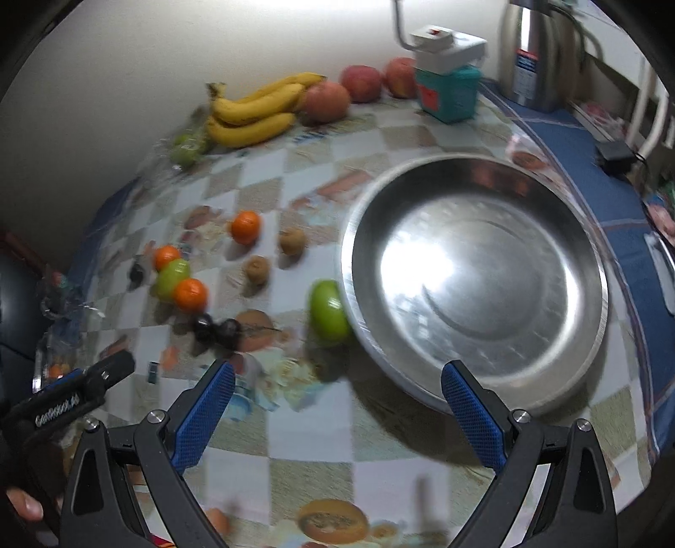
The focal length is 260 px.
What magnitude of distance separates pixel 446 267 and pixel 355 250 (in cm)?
7.8

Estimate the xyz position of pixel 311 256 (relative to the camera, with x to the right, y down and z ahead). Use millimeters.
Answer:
(-23, -31, 237)

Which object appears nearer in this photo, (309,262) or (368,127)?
(309,262)

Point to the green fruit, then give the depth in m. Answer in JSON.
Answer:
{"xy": [328, 312], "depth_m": 0.173}

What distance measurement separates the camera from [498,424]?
0.199 ft

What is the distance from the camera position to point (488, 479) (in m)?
0.12

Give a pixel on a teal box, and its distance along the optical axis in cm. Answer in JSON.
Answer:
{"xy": [447, 91], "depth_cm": 23.7}

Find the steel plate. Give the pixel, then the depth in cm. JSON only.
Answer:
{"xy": [477, 278], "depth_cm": 19.0}

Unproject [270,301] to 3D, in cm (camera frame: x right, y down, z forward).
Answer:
(-5.9, 1.0, 22.7)

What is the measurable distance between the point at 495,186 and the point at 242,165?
1.104ft

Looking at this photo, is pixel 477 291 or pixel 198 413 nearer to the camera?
pixel 198 413

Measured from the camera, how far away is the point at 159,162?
37.0 cm

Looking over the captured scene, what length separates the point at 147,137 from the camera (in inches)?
16.66

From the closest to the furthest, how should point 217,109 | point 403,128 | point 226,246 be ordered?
point 226,246, point 403,128, point 217,109

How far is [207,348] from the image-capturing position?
221mm

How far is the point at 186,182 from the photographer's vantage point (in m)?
0.37

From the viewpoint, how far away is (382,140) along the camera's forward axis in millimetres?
288

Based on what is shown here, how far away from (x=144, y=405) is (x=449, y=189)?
1.308 ft

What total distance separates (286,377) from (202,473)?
13.0 cm

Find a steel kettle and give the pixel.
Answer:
(536, 55)

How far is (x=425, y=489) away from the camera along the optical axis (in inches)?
5.19
